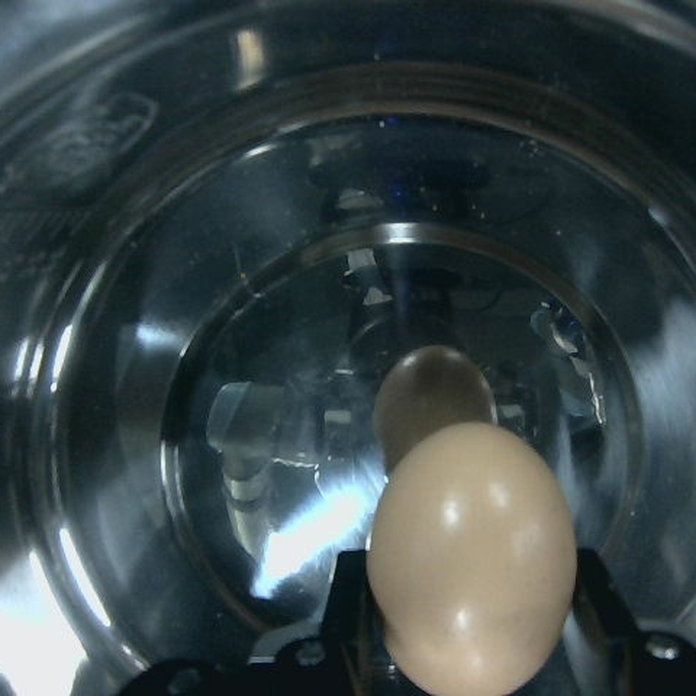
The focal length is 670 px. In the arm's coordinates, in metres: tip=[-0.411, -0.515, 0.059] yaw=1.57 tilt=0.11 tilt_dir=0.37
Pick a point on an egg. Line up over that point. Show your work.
Egg: at (471, 557)
Where the gripper would land: (464, 591)
Offset right in the picture ≈ -0.002 m
Offset up in the picture ≈ 0.025 m
Picture right, in the arm's axes = (cos(yaw), sin(yaw)) = (cos(1.57), sin(1.57)) = (0.001, 1.000)
Picture up, in the arm's axes = (-sin(yaw), cos(yaw)) = (-1.000, 0.001)
Move = offset right × picture right + offset up × picture up = -0.002 × (0.001, 1.000) + 0.025 × (-1.000, 0.001) = (-0.025, -0.002) m
Target = tip + move = (-0.411, -0.515) + (-0.025, -0.002) = (-0.436, -0.517) m
Length of the move = √((-0.025)² + (-0.002)²) = 0.025 m
Lined up to begin with (within 0.02 m)? 0.025 ≥ 0.02, so no
